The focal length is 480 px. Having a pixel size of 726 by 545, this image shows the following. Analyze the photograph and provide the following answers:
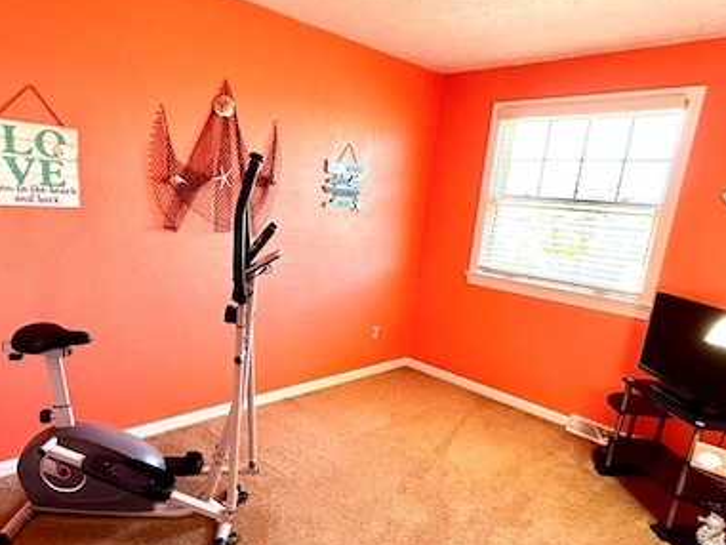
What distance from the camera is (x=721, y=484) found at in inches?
90.8

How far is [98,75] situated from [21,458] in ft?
5.65

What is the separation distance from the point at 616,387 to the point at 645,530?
1.06 metres

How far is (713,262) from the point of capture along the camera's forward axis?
9.32 ft

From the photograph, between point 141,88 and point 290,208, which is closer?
point 141,88

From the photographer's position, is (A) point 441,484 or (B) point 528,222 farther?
(B) point 528,222

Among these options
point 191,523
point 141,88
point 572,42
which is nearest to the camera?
point 191,523

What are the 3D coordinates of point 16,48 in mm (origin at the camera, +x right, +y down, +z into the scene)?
(-1455, -918, 2005)

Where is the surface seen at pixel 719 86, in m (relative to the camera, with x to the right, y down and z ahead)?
(1.88, -0.96, 2.84)

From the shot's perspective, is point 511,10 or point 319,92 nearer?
point 511,10

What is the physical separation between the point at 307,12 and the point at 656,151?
7.26ft

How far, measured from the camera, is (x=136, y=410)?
257cm

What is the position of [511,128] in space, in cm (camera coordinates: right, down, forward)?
(106, -101, 372)

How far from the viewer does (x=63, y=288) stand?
2225 mm

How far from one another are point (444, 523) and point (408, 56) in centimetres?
306

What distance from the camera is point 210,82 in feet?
8.64

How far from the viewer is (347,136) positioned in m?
3.41

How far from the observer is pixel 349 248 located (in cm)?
360

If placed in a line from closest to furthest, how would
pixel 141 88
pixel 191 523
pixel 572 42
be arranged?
pixel 191 523, pixel 141 88, pixel 572 42

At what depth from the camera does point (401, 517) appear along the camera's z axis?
2154 millimetres

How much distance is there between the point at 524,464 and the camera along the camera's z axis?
2.77 metres

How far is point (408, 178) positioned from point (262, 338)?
1782 millimetres

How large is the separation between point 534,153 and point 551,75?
0.50 meters
